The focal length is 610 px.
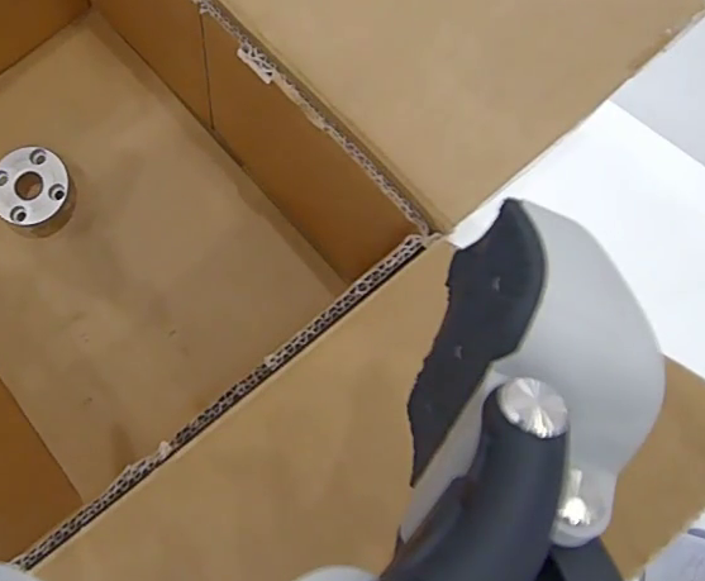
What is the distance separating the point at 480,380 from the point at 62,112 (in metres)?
0.403

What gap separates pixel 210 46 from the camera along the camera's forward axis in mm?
291

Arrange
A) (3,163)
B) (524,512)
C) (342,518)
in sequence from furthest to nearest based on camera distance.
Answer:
(3,163), (342,518), (524,512)

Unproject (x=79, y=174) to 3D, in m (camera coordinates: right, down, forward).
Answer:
(-0.191, -0.079, 0.389)

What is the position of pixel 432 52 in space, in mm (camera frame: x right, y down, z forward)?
(31, -94, 244)

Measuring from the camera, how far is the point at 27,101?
0.390 m

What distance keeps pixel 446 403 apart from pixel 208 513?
6.22 inches

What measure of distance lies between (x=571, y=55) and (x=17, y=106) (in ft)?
1.182

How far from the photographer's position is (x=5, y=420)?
1.081ft

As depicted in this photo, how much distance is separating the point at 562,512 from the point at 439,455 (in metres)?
0.016

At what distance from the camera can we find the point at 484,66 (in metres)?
0.241

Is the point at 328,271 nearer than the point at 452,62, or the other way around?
the point at 452,62

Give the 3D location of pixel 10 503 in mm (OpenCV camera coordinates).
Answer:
(-167, 108, 277)

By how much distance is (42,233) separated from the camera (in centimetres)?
37.2

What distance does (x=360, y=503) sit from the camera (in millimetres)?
225

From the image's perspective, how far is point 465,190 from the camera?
0.823ft

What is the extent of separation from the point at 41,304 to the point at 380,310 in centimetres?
25.0

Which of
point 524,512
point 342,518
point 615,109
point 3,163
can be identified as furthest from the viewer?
point 615,109

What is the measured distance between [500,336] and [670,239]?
0.413m

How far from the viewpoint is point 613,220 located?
453 millimetres

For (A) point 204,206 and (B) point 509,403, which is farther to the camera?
(A) point 204,206

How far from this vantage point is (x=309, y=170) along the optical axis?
0.312 m
